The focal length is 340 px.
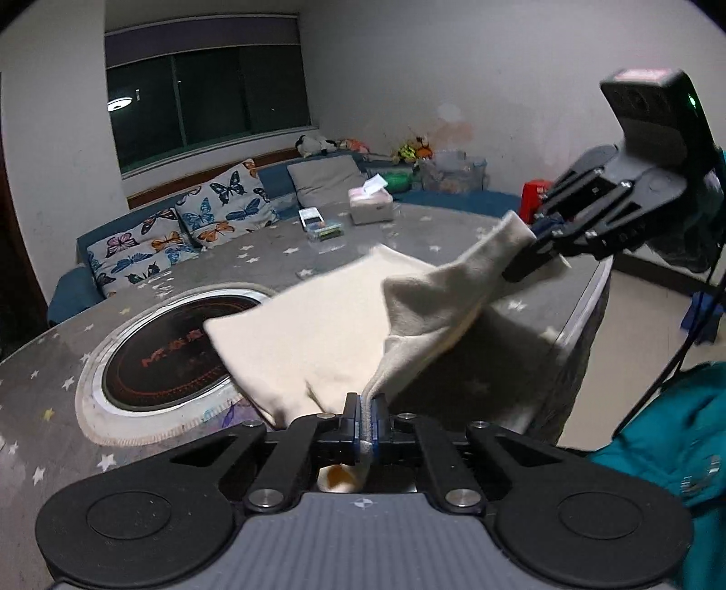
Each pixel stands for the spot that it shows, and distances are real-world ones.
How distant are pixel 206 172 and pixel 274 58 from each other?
1.596 metres

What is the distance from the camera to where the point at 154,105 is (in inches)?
77.84

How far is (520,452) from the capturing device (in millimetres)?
81

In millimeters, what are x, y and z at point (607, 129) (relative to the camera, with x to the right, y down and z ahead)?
(1418, -1100, 1344)

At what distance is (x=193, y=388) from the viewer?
29.1 centimetres

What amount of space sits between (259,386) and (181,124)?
3013 mm

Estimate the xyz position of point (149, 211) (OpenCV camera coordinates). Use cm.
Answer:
(-130.7, -64.7, 166.2)

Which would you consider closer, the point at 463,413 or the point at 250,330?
the point at 463,413

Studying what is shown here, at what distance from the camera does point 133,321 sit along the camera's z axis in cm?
43.0

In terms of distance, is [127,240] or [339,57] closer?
[127,240]

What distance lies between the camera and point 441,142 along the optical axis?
224.6 cm

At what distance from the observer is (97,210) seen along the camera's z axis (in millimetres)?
1510

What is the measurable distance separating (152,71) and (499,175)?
9.649ft

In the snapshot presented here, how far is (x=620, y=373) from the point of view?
3.537ft

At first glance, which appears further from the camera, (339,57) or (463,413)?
(339,57)

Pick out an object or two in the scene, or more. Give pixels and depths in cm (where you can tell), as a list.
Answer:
- star-patterned table cover (55, 386)
- round inset hotplate (173, 359): 33.8 cm
- cream garment (318, 327): 33.6 cm

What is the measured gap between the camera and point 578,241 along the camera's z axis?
0.168m

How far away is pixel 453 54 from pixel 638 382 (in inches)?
91.05
